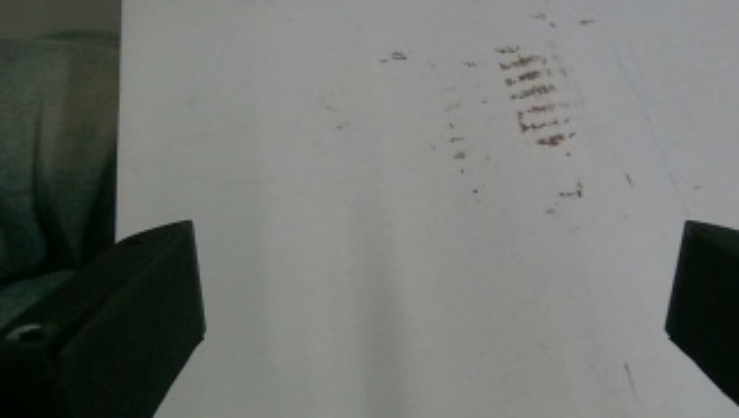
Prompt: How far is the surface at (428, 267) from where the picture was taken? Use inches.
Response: 9.9 inches.

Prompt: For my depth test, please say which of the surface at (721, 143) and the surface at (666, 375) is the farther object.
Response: The surface at (721, 143).

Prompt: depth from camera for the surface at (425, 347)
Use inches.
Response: 9.3 inches.

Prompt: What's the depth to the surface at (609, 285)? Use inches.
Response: 9.8 inches.

